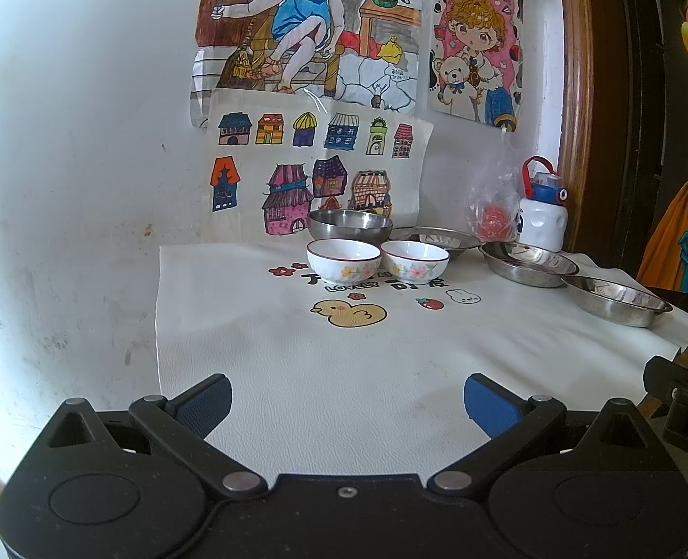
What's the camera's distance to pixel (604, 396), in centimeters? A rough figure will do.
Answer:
It's about 23 cm away.
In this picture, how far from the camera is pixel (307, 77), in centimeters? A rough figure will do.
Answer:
Somewhere near 49 cm.
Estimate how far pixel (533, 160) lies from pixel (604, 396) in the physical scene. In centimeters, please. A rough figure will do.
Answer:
Estimated: 59 cm.
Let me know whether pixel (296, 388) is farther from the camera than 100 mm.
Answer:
yes
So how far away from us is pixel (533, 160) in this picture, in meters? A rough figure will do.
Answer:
Its depth is about 0.66 m.
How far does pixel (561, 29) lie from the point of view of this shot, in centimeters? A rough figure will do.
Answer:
57 cm, roughly.
